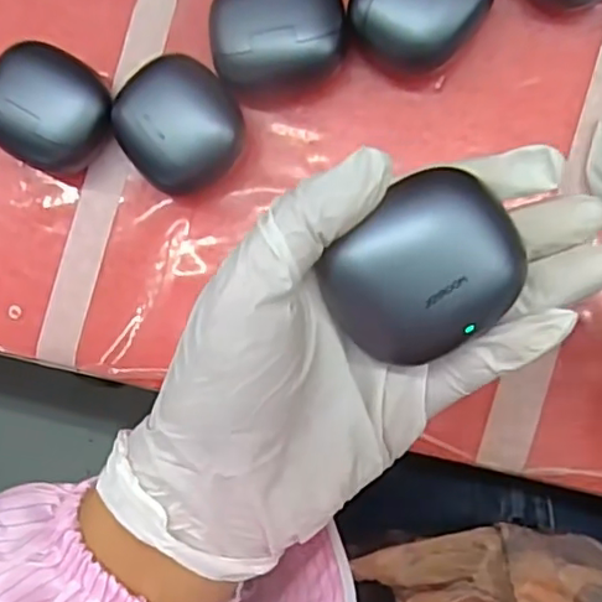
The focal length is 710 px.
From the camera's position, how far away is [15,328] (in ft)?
1.081

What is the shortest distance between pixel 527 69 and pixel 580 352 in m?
0.121

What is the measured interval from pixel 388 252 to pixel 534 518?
0.225 m

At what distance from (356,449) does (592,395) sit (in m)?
0.132

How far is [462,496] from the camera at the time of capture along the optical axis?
14.93 inches

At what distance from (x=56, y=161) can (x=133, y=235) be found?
0.046 metres

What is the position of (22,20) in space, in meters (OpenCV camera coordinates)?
(-0.130, -0.131, 0.333)

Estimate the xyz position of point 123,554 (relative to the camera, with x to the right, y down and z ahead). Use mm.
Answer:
(-55, 78, 214)

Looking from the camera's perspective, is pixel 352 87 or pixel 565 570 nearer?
pixel 565 570

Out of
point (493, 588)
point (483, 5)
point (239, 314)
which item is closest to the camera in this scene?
point (239, 314)

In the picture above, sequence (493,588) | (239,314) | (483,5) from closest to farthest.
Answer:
(239,314) → (493,588) → (483,5)

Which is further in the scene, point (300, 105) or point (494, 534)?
point (300, 105)

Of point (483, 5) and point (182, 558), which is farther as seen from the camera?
point (483, 5)

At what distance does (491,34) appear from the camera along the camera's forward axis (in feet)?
1.012

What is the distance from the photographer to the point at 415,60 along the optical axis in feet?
0.952

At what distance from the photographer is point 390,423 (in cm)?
22.0

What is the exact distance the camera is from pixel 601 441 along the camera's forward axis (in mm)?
292

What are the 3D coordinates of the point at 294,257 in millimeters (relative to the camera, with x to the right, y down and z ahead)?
(-2, -12, 195)

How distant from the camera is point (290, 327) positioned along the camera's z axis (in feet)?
0.642

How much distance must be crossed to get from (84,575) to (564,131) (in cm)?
25.0

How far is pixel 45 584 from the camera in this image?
21.2 cm

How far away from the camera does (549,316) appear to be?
204mm

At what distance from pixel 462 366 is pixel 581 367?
0.101 meters
